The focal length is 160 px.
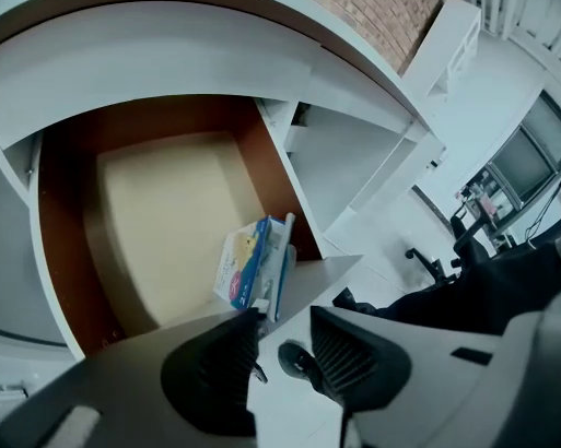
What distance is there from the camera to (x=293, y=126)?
2.451ft

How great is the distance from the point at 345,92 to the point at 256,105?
0.448ft

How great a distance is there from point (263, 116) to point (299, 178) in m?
0.74

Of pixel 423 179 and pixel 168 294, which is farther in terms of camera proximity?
pixel 423 179

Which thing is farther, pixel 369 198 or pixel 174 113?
pixel 369 198

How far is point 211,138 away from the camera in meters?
0.26

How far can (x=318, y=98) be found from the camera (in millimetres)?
196

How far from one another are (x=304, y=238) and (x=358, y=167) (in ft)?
1.87

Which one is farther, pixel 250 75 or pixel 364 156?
pixel 364 156

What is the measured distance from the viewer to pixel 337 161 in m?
0.71

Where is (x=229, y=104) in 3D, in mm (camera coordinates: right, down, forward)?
(-82, -190, 224)

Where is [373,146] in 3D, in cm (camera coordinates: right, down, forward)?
(35.8, -30.1, 55.7)

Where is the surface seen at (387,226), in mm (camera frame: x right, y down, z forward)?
(892, 20, 1229)

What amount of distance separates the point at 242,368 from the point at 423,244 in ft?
6.19

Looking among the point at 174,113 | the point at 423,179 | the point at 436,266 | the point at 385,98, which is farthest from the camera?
the point at 423,179

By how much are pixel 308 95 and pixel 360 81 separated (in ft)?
0.33

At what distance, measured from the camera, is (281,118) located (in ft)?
0.65

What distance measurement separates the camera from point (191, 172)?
0.24m

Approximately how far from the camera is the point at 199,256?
0.741 ft

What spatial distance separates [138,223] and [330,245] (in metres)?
0.89

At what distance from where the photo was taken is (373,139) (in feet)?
1.79

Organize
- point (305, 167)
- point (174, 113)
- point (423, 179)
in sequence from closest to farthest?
point (174, 113)
point (305, 167)
point (423, 179)

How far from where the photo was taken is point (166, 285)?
0.19 m
